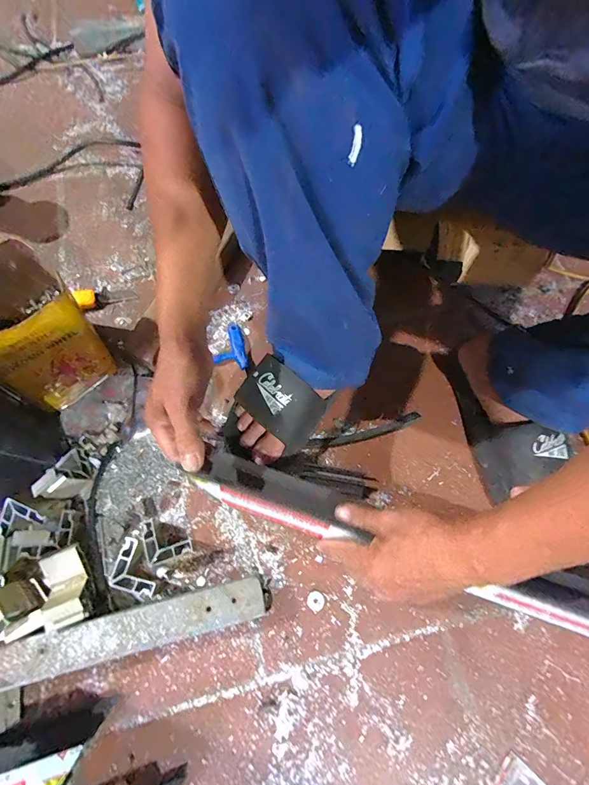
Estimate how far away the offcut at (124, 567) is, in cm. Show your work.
Edges: (134, 536), (134, 598)
Physical size: about 6.9 cm
Size in pixels = 598 - 536 = 62 px
Focal length: about 370 px
Distance from the camera = focal length * physical size / size in pixels = 370 * 6.9 / 62 = 41.2 cm
